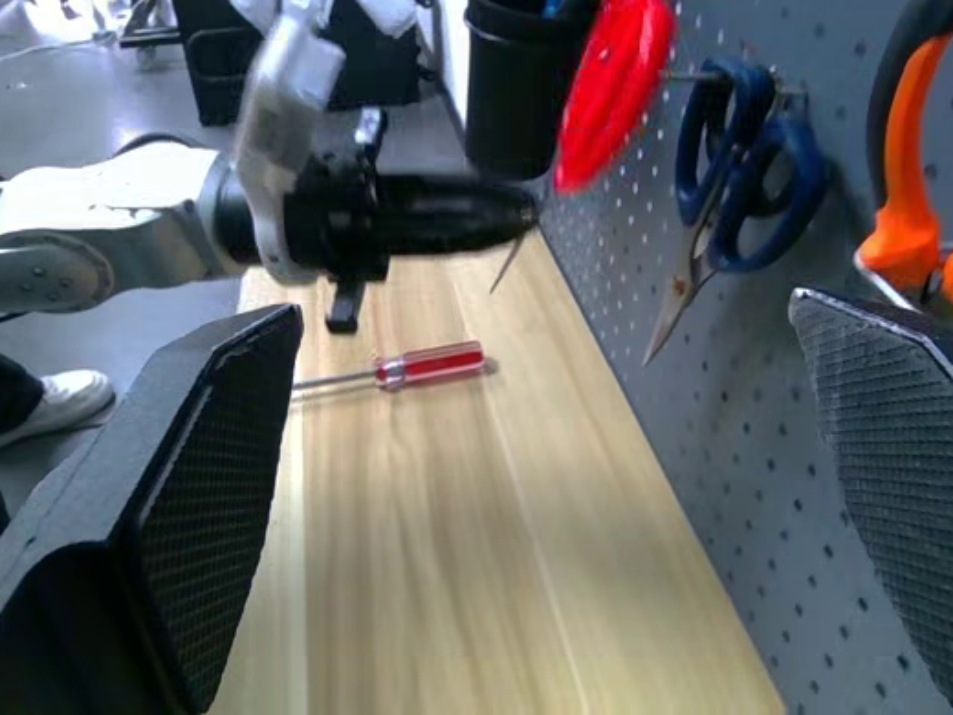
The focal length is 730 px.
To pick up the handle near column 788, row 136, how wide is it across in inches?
1.4
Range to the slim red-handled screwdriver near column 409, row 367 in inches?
22.0
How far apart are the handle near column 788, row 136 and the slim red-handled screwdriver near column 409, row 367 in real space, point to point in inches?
13.9
